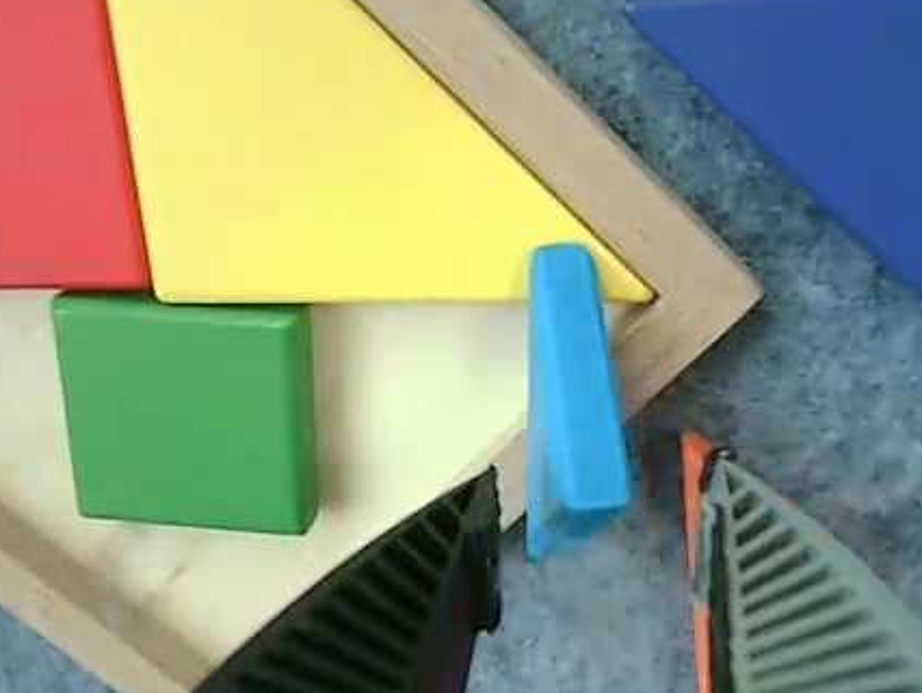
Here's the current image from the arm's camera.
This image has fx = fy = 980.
Input: Does the green square at (191,408) stretch wider than 2.5 inches?
Output: nope
Input: What depth does the camera see the green square at (191,408) at in inches? Digits only.
Output: 5.6
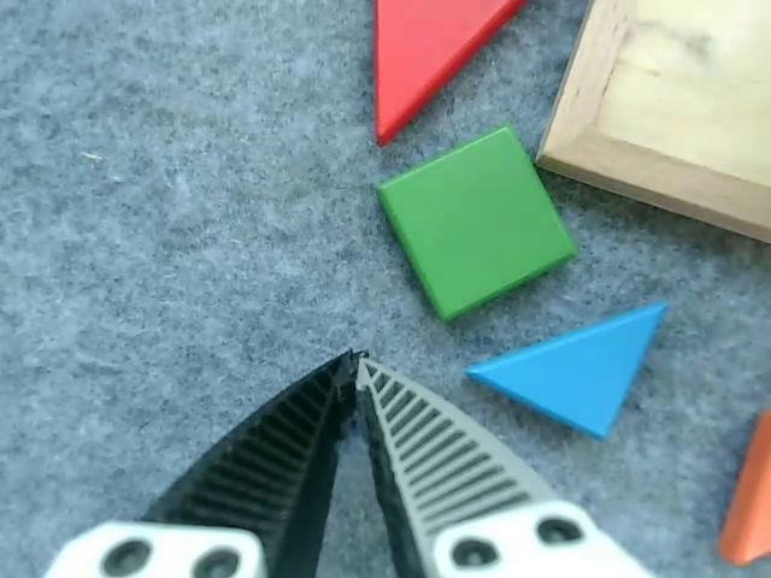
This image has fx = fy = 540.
Input: What depth does the camera see the green square at (476,220) at in inches? Digits only.
Output: 4.9
